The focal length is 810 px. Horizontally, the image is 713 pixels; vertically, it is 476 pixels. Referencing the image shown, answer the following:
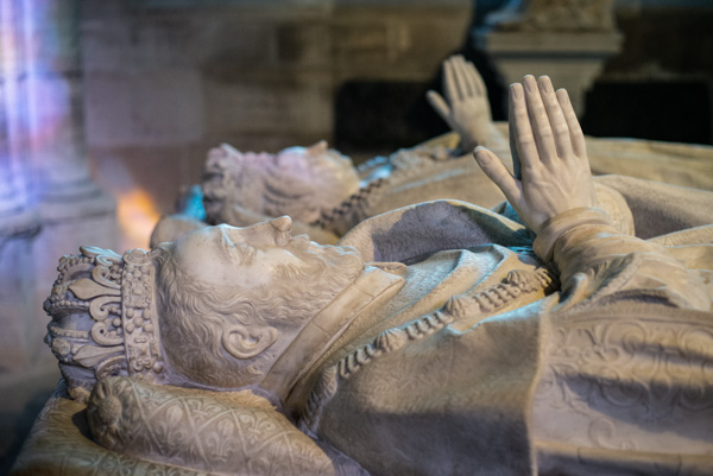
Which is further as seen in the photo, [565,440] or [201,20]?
[201,20]

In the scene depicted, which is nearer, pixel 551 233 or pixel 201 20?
pixel 551 233

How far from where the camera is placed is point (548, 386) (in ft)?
5.05

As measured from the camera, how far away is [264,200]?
125 inches

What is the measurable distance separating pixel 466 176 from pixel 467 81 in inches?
26.0

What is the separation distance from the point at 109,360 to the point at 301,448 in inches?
17.8

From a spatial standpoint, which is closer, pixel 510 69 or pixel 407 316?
pixel 407 316

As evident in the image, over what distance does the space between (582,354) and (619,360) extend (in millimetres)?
67

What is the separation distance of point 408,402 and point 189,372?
1.67ft

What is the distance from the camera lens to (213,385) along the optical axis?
1.80 m

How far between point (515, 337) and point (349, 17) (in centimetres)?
401

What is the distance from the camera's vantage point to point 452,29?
17.3ft

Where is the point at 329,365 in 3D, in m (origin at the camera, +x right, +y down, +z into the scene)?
(-0.06, 0.27, 1.74)

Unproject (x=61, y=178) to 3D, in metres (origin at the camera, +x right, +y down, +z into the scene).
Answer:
(-1.54, -0.31, 4.22)

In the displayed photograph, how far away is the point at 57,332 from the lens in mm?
1747

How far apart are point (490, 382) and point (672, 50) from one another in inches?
175

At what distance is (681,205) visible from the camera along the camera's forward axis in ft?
7.97

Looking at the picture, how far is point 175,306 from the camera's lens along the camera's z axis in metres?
1.73

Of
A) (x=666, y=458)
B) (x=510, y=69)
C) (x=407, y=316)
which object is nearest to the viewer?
(x=666, y=458)

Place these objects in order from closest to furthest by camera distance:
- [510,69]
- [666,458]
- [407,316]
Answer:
[666,458]
[407,316]
[510,69]

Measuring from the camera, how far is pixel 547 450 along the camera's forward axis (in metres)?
1.54

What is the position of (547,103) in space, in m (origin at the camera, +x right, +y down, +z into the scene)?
(0.45, -0.31, 1.90)

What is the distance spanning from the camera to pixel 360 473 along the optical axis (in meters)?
1.69
